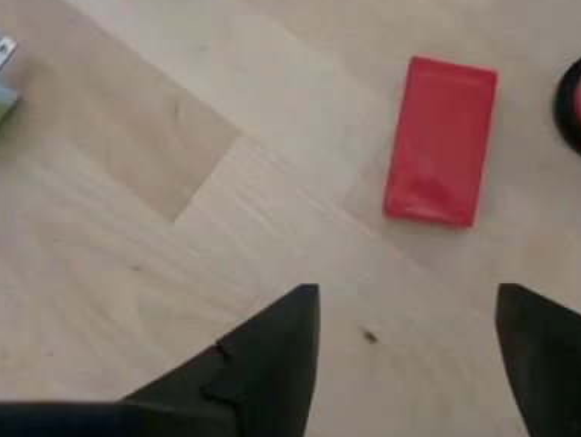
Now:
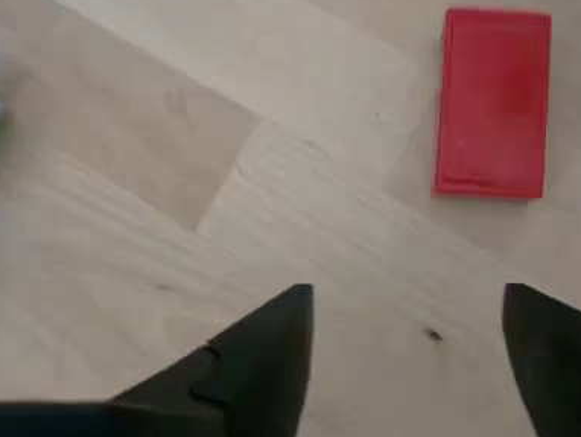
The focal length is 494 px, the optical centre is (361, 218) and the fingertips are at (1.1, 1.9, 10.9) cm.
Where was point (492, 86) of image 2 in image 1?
[442, 127]
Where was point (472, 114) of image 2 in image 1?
[421, 150]
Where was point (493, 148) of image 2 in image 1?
[438, 181]
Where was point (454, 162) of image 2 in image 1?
[403, 188]
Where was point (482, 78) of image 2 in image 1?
[434, 119]
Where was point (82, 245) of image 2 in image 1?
[72, 224]
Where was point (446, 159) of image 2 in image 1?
[397, 185]
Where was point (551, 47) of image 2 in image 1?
[494, 99]
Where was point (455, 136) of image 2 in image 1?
[406, 166]
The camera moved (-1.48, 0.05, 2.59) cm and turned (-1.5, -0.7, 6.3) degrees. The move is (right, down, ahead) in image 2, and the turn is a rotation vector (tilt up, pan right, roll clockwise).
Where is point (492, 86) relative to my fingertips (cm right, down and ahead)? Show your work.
Match in image 1: (442, 127)
Lens distortion: small
Corrected for the turn = (442, 127) rotated by (1.5, 0.7, -6.3) degrees = (437, 105)
Disparity in x = 437 - 492 = -55 px
Pixels from centre = 437 - 361 = 76 px
Depth = (focal length * move right - pixels from centre * move ahead) / disparity = (494 * (-1.48) - 76 * 2.59) / (-55) = (-731.12 - 196.84) / (-55) = -927.96 / (-55) = 16.9 cm
Right of the camera = (x - centre x) * depth / focal length = (492 - 361) * 16.9 / 494 = 4.5 cm
Down from the camera = (y - centre y) * depth / focal length = (86 - 218) * 16.9 / 494 = -4.5 cm
Offset = (right, down, depth) - fingertips = (4.5, -4.5, 16.9) - (1.1, 1.9, 10.9) = (3.4, -6.4, 6.0) cm
Is that point where the fingertips would close? no
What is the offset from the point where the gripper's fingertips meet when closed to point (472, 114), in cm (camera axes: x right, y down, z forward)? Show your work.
Match in image 1: (421, 150)
Lens distortion: small
Corrected for the turn = (421, 150) rotated by (1.5, 0.7, -6.3) degrees = (419, 130)
Disparity in x = 419 - 472 = -53 px
Pixels from centre = 419 - 361 = 58 px
Depth = (focal length * move right - pixels from centre * move ahead) / disparity = (494 * (-1.48) - 58 * 2.59) / (-53) = (-731.12 - 150.22) / (-53) = -881.34 / (-53) = 16.6 cm
Right of the camera = (x - centre x) * depth / focal length = (472 - 361) * 16.6 / 494 = 3.7 cm
Down from the camera = (y - centre y) * depth / focal length = (114 - 218) * 16.6 / 494 = -3.5 cm
Offset = (right, down, depth) - fingertips = (3.7, -3.5, 16.6) - (1.1, 1.9, 10.9) = (2.6, -5.4, 5.7) cm
Is that point where the fingertips would close? no
